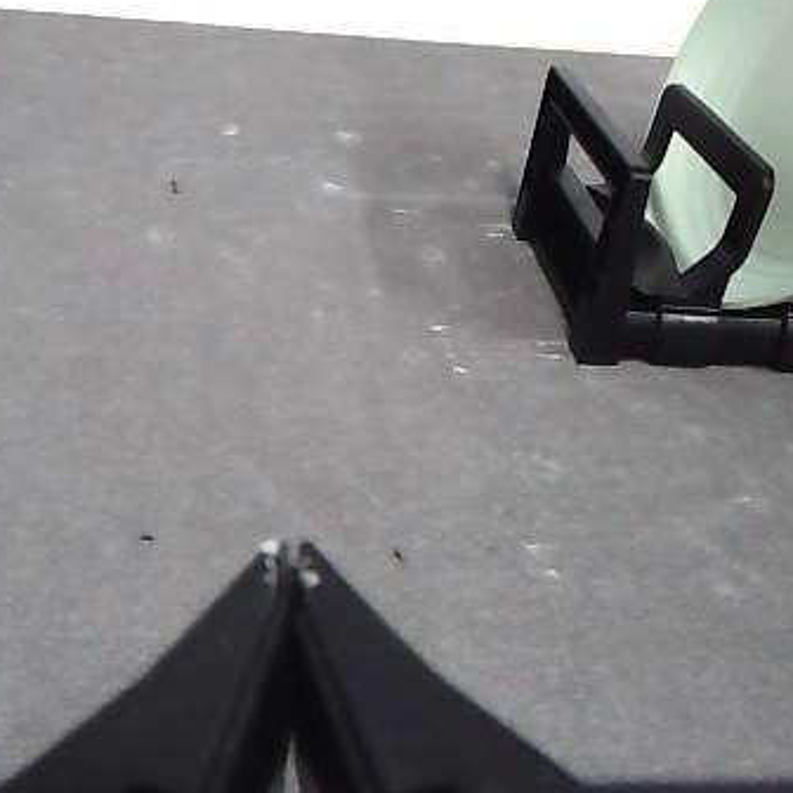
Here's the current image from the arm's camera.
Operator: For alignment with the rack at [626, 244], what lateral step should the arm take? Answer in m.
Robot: Roughly 0.126 m to the right for the rack at [626, 244].
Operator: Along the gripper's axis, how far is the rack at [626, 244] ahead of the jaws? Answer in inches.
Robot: Close to 11.4 in.
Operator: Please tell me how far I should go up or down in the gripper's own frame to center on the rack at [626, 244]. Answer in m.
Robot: The gripper's vertical error to the rack at [626, 244], expressed in its own frame, is 0.029 m down.
